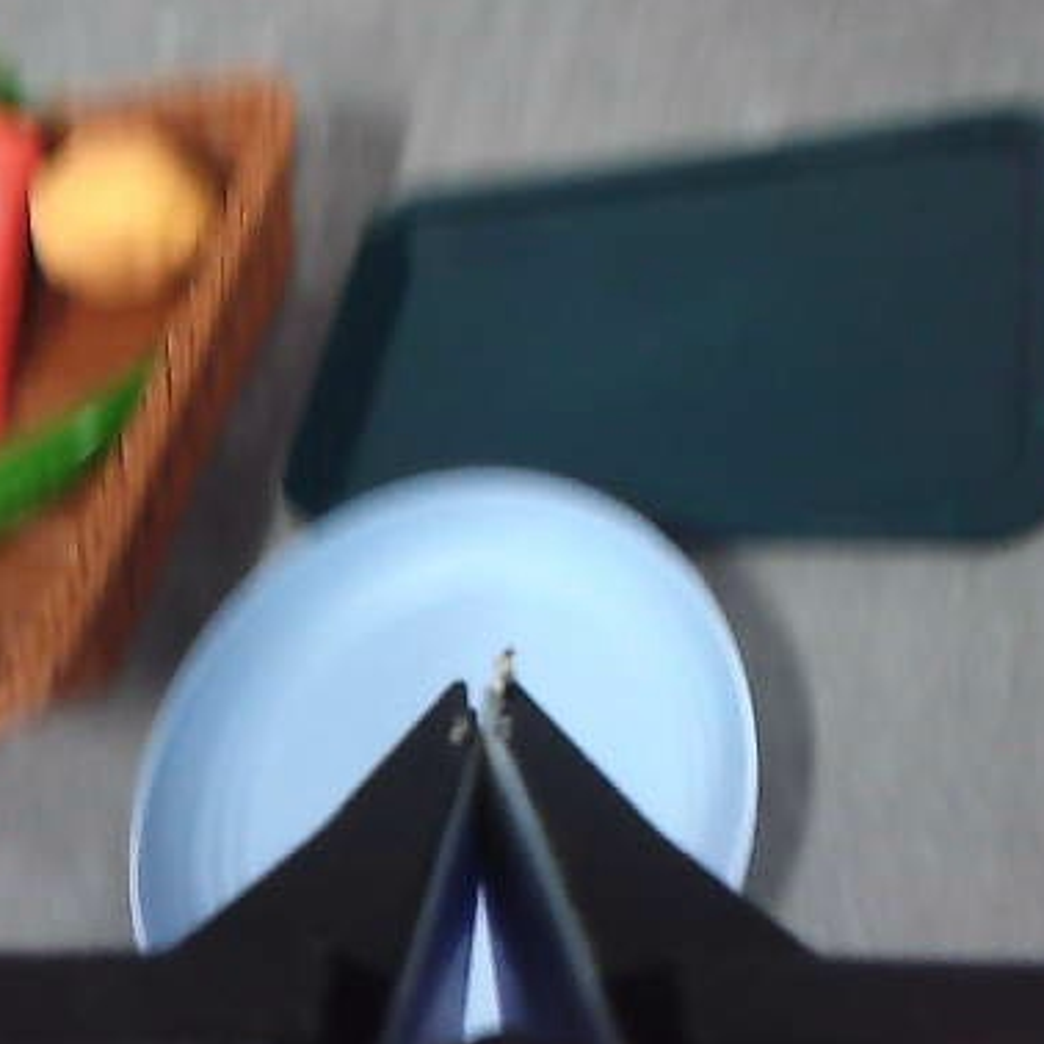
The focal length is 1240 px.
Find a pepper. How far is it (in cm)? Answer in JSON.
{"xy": [9, 481], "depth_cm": 49.4}
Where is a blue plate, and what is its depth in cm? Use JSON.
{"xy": [296, 755], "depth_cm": 41.9}
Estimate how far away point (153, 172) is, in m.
0.50
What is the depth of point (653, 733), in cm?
36.8
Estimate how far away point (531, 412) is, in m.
0.44
